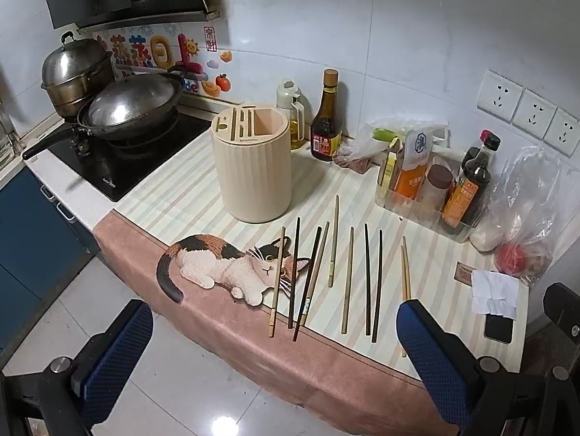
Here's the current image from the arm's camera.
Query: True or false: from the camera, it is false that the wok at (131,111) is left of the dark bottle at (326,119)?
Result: false
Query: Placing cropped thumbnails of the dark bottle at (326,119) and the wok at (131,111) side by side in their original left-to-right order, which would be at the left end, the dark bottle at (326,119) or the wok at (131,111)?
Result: the wok
